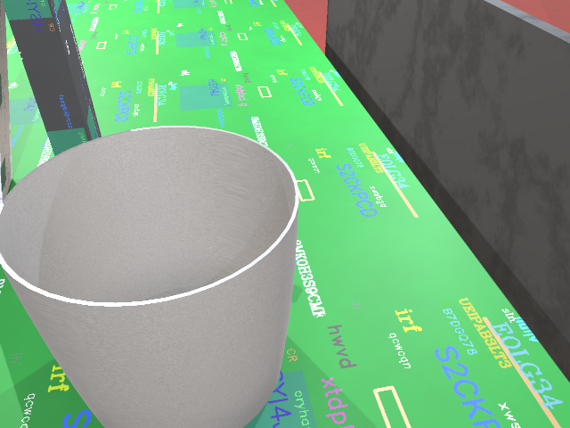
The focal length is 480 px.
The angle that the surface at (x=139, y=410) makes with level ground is 85°.
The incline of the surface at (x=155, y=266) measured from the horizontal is 85°.
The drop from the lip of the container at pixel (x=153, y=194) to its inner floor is 12.6 cm.
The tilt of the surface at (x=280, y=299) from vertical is 3°.
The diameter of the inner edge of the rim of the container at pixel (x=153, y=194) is 13.5 cm.
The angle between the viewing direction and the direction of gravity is 52°.
